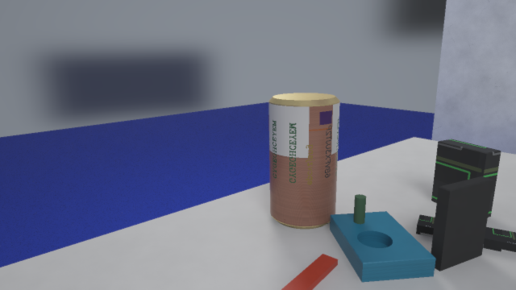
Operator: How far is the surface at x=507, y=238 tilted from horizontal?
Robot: 0 deg
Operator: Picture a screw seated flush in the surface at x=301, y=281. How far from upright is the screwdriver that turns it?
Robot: 0 deg
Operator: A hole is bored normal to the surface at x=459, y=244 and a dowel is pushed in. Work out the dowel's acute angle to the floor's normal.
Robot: 90 deg
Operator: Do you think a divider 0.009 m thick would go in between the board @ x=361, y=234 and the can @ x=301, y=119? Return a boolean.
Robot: false
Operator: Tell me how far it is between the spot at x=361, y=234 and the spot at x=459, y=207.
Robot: 0.077 m
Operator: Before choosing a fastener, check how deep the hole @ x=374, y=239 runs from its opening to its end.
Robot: 0.009 m
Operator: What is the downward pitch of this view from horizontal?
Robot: 14 deg
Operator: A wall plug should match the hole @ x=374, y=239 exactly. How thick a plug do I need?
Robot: 0.027 m
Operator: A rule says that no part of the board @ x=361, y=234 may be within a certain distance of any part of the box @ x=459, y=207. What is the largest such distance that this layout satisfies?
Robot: 0.005 m
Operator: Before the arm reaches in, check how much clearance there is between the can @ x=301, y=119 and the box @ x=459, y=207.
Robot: 0.093 m
